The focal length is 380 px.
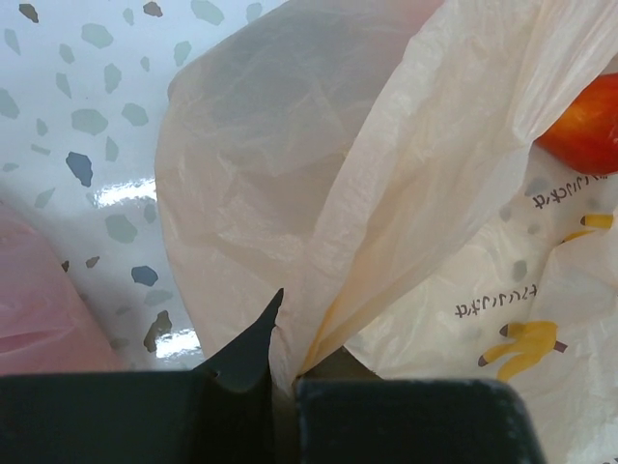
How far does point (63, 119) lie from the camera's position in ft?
0.715

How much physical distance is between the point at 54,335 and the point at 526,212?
0.286m

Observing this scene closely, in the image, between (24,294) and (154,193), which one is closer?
(24,294)

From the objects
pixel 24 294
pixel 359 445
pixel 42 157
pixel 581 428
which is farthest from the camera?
pixel 42 157

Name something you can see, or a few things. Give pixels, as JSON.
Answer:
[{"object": "film", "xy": [318, 231]}]

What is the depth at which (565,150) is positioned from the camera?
0.236m

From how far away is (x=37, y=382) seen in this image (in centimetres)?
3.4

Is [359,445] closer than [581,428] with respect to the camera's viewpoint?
Yes

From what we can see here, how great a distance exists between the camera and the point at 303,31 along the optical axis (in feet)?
0.740

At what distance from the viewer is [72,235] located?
0.221 metres

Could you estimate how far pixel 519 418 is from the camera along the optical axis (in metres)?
0.033

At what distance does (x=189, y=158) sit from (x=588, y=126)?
236mm

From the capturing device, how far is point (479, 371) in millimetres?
253

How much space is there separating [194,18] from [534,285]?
0.282 metres

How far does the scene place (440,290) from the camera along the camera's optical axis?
0.840ft

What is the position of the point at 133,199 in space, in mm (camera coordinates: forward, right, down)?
(225, -109, -21)

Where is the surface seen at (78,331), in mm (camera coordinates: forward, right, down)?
(177, -113, 46)

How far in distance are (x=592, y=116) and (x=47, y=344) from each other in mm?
309
